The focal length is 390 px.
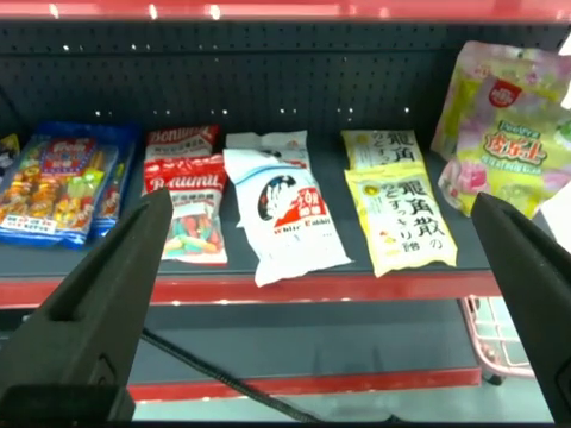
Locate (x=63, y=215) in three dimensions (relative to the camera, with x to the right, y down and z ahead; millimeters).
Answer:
(-309, 3, 551)

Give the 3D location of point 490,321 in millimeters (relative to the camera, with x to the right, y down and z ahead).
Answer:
(486, 255, 903)

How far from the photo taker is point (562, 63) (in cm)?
55.0

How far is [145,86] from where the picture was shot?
2.060ft

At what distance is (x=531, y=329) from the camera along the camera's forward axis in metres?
0.096

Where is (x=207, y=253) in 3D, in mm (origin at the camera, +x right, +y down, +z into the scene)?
(-107, 56, 545)

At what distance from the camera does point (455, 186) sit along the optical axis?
23.39 inches

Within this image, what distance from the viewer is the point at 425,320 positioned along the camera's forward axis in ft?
2.872

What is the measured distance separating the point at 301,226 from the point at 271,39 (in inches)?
10.88

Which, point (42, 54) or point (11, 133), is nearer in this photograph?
point (42, 54)

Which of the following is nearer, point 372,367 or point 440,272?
point 440,272

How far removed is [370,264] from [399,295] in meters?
0.065

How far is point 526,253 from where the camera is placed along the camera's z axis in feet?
0.321

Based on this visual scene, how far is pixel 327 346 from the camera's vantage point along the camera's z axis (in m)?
0.839

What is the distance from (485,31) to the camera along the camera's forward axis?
1.823ft

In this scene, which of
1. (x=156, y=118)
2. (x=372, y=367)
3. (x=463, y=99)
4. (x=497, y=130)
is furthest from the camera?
(x=372, y=367)

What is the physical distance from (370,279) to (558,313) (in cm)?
46.2

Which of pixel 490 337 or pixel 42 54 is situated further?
pixel 490 337

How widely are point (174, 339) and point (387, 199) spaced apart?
55.7 centimetres

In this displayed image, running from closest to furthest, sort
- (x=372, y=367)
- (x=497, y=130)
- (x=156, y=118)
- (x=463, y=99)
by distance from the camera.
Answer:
(x=497, y=130) < (x=463, y=99) < (x=156, y=118) < (x=372, y=367)

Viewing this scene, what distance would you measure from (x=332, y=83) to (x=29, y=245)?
0.509 m

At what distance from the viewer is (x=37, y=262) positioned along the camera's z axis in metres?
0.542

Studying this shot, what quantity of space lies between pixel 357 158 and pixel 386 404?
590 millimetres
